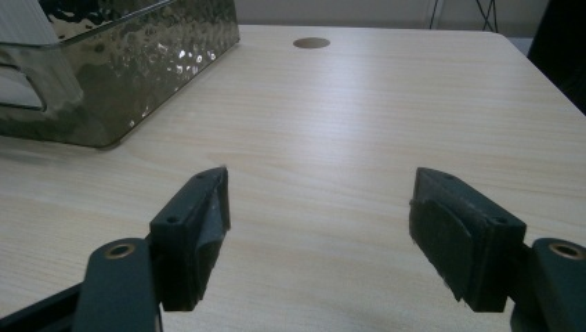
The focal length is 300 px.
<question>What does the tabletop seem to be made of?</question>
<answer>Light wood or wood-look laminate</answer>
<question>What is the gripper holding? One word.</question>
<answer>Nothing</answer>
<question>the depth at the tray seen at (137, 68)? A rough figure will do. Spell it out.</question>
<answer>Twenty-eight centimetres.</answer>
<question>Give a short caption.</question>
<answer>An open black gripper faces a pale wood-grain tabletop with a shiny, dimpled container at the left.</answer>
